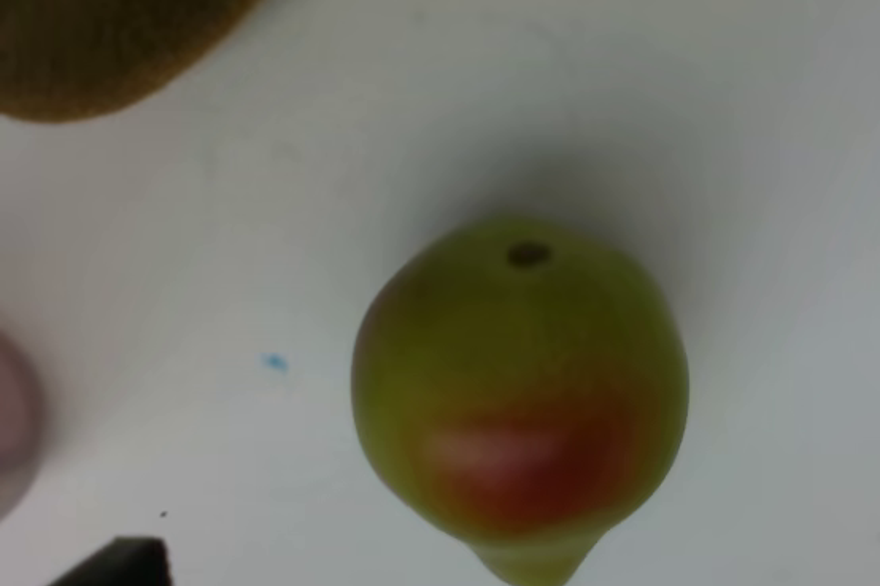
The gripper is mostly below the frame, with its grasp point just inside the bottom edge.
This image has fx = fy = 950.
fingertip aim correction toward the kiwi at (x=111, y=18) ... Left by 7.5 centimeters; up by 6.0 centimeters.
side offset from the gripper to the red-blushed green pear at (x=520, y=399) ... Left by 0.2 centimeters.
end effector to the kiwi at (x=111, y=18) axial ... 8.4 centimeters.
